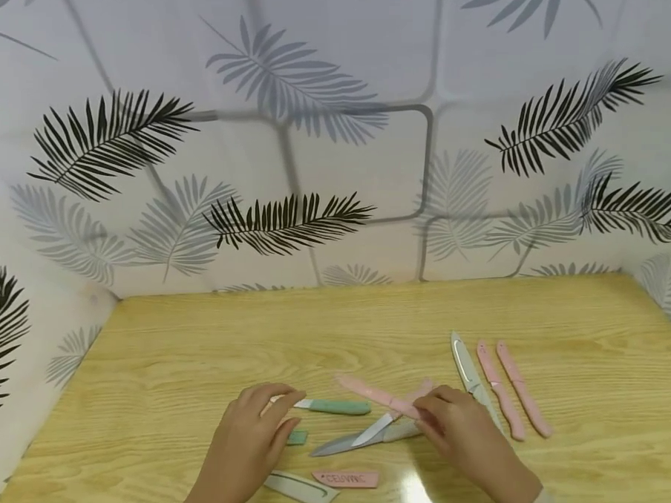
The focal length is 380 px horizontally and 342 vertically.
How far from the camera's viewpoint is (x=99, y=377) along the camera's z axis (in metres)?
0.640

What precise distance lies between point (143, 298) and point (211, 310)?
148 millimetres

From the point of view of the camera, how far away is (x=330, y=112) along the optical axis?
472 millimetres

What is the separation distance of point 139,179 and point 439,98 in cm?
42.7

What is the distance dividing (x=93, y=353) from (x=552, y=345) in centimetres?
77.2

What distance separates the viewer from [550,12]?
0.371 metres

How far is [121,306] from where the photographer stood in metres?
0.769

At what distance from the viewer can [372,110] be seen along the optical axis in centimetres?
47.3

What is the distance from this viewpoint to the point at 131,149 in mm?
531

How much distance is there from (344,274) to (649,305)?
1.823ft

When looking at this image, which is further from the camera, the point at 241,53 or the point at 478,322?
the point at 478,322

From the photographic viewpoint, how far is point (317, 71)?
43.5 cm

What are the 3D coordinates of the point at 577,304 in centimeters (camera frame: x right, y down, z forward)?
(44.4, 10.7, 67.2)

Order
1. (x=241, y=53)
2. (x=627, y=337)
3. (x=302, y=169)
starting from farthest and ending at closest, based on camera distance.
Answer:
(x=627, y=337) → (x=302, y=169) → (x=241, y=53)

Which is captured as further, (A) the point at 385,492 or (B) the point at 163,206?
(B) the point at 163,206

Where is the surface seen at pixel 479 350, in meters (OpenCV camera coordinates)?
(0.232, 0.177, 0.602)

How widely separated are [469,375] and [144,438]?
0.471 metres

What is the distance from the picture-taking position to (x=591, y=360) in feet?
1.882

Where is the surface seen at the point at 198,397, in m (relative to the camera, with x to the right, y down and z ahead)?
(-0.203, 0.242, 0.588)

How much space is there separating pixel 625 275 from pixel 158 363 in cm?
86.6

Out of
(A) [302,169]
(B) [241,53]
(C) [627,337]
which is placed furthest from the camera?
(C) [627,337]

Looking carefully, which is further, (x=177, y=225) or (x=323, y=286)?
(x=323, y=286)

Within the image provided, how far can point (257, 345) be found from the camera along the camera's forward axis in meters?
0.658
